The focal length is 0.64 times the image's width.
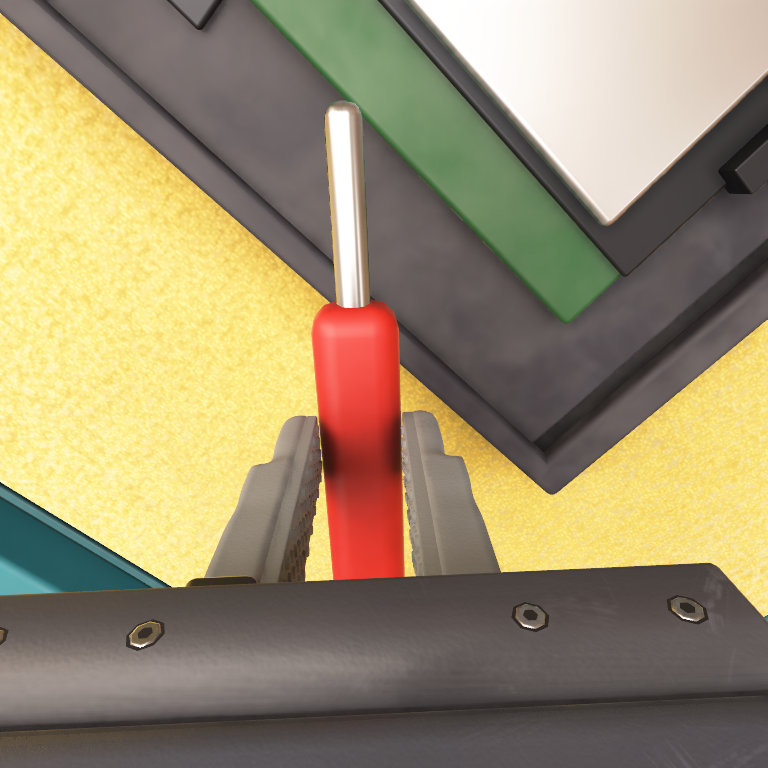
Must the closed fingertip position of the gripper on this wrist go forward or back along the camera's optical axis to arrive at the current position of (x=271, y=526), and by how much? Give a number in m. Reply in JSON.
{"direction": "back", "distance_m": 0.057}

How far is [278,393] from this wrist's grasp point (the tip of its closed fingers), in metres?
0.128

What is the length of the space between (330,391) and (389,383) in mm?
18

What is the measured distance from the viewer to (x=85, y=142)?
0.231 metres

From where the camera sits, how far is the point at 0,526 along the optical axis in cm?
33.7

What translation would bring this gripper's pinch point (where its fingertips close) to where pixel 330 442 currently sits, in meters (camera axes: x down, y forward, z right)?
(0.000, -0.007, -0.009)

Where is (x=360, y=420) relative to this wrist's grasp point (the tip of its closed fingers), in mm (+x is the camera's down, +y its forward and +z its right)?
(-7, -11, 0)

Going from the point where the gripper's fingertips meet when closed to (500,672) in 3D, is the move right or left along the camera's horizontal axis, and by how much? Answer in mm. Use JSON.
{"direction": "right", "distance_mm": 21}

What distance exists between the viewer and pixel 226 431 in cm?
28.7

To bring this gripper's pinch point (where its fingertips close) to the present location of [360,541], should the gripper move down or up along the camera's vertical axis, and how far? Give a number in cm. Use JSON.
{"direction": "down", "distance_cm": 3.4}

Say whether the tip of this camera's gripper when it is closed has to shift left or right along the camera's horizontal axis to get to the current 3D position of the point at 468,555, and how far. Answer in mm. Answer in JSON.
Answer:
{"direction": "right", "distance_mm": 23}

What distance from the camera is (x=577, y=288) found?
21.7cm

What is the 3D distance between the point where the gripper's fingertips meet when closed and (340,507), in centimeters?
2.3

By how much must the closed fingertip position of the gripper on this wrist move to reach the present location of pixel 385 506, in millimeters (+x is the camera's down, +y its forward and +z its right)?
(21, 1, 8)

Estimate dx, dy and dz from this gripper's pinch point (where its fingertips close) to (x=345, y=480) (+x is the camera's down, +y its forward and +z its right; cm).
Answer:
(1.2, -0.3, -0.5)

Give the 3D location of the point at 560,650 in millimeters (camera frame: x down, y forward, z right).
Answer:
(32, 62, 22)

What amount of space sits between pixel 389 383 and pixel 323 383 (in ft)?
0.064

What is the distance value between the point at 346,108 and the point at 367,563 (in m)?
0.137

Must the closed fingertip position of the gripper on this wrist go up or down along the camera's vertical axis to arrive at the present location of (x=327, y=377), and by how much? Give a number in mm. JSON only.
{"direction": "up", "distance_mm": 20}

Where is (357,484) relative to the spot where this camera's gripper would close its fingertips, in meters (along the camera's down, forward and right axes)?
(0.013, -0.003, -0.001)
